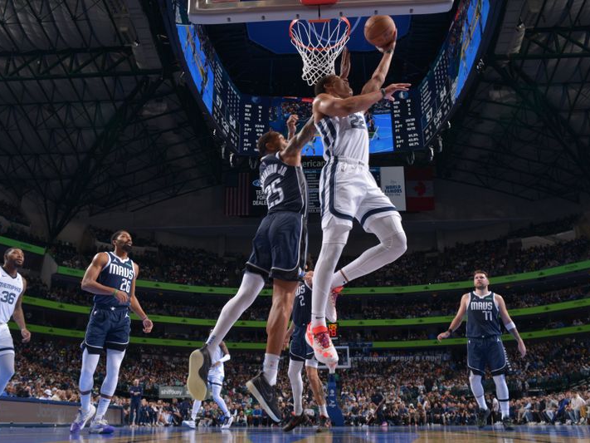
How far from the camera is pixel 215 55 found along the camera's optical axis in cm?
2251

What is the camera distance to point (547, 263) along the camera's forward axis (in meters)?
35.3

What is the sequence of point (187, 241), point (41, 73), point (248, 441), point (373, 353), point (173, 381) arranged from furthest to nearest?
point (187, 241) → point (373, 353) → point (173, 381) → point (41, 73) → point (248, 441)

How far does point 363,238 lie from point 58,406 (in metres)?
30.7

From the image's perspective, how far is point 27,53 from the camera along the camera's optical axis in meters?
22.7

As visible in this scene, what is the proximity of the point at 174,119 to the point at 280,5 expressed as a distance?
958 inches

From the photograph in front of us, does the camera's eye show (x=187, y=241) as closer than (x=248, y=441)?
No

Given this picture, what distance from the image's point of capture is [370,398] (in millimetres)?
25981

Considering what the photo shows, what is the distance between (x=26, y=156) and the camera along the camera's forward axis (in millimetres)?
31312

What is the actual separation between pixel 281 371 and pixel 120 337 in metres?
27.6

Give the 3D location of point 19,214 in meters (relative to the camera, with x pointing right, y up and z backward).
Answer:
(-17.33, 0.42, -34.95)

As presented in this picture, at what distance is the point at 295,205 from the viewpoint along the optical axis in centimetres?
497

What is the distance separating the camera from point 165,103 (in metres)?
27.3

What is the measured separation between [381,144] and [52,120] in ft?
56.1

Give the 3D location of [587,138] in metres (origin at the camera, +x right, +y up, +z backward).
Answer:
(16.17, 4.58, -29.87)

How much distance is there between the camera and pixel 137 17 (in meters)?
18.9

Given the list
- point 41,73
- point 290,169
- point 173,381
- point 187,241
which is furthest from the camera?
point 187,241

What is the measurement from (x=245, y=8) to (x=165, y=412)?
19.1 meters

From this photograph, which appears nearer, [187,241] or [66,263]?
[66,263]

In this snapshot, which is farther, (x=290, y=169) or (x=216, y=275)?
(x=216, y=275)

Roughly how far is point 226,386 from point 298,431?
24.6 metres

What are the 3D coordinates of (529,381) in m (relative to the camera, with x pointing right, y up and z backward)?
(11.94, -8.15, -27.58)

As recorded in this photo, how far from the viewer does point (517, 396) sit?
2687 cm
